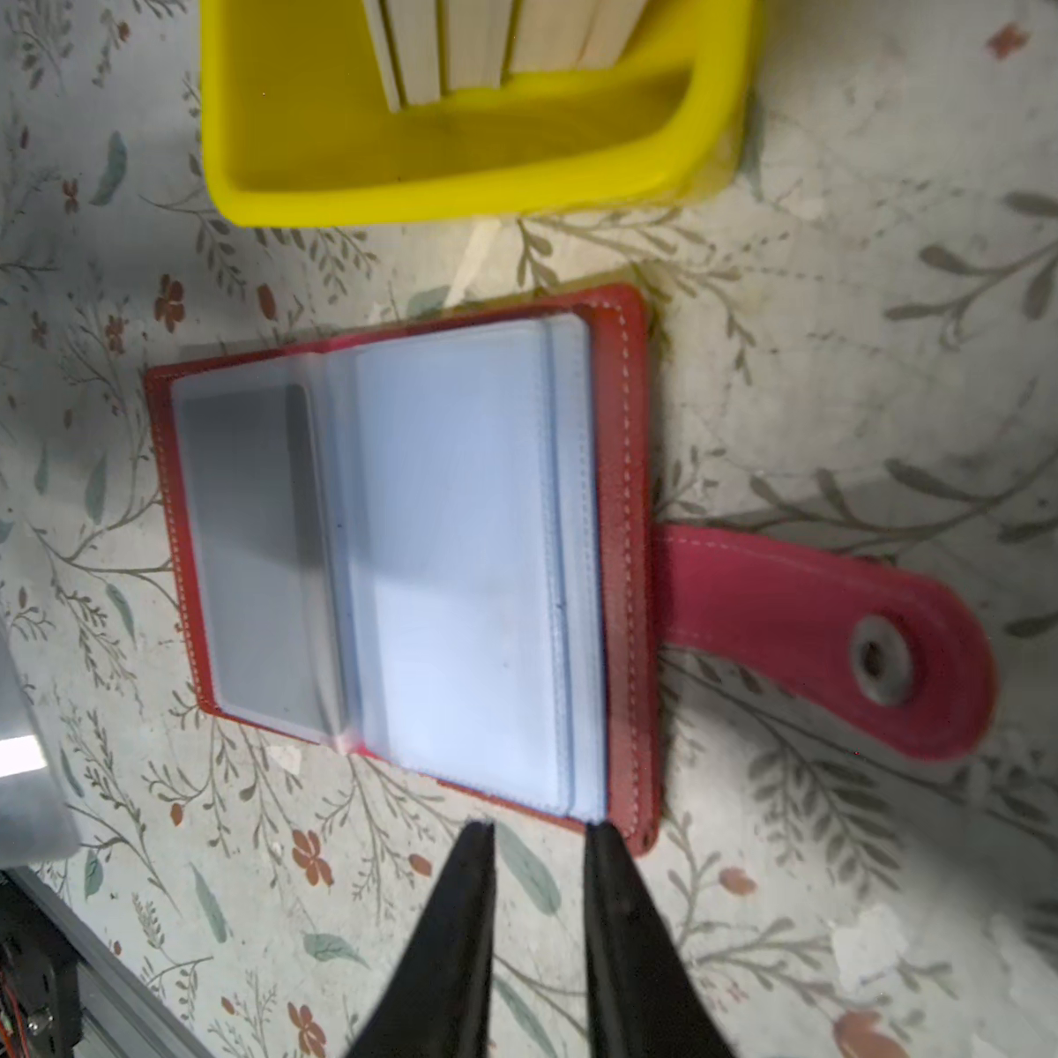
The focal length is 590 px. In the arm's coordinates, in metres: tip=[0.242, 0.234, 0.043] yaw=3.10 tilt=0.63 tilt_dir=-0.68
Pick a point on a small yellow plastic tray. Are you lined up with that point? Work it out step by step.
Small yellow plastic tray: pixel (285, 90)
Going straight down, the gripper lands at: (617, 780)
Error right in the picture ≈ -0.052 m
Error up in the picture ≈ 0.121 m
Picture right, in the arm's axes = (cos(yaw), sin(yaw)) = (cos(3.10), sin(3.10)) = (-0.999, 0.042)
Picture up, in the arm's axes = (-sin(yaw), cos(yaw)) = (-0.042, -0.999)
Move = error right * picture right + error up * picture up = -0.052 * (-0.999, 0.042) + 0.121 * (-0.042, -0.999) = (0.047, -0.123) m
Goal = tip + move = (0.242, 0.234) + (0.047, -0.123) = (0.289, 0.111) m
Distance to move = sqrt(0.047^2 + (-0.123)^2) = 0.132 m
Lined up (within 0.02 m)? 0.132 >= 0.02, so no
